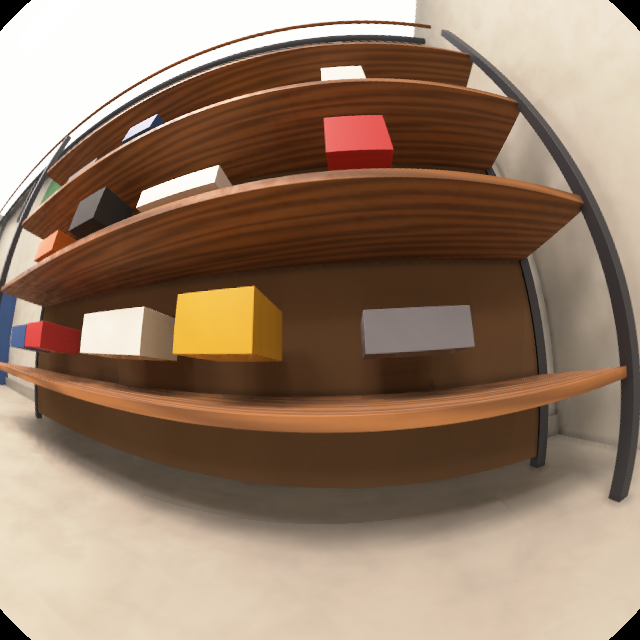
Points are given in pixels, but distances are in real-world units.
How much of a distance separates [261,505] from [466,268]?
1.117 meters

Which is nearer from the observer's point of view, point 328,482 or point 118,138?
point 328,482

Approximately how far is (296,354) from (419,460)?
0.562 metres

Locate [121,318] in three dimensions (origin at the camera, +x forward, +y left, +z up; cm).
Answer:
(62.7, 60.0, 0.5)

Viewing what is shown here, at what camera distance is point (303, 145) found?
2.980ft

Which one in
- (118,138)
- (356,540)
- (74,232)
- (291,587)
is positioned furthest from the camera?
(118,138)

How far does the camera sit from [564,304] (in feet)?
3.039

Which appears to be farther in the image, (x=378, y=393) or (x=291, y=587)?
(x=378, y=393)

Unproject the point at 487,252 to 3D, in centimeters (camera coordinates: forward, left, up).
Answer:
(80.3, -62.1, 25.0)

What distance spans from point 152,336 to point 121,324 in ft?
0.376

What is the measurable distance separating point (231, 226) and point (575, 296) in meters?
1.524

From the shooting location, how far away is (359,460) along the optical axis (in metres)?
0.770

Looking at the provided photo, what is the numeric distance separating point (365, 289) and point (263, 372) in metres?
0.458

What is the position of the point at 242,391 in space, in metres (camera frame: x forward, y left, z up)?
(0.869, 0.274, -0.253)

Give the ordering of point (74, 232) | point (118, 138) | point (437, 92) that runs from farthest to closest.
point (118, 138) > point (74, 232) > point (437, 92)

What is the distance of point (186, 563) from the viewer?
0.337 m

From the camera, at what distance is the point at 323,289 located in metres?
0.913

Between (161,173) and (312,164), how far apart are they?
0.727 meters

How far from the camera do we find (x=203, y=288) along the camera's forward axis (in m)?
0.979

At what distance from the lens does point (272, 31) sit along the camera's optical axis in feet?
4.735

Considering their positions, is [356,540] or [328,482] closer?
[356,540]

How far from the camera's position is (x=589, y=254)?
0.701 metres

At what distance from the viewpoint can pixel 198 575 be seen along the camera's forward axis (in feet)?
1.009
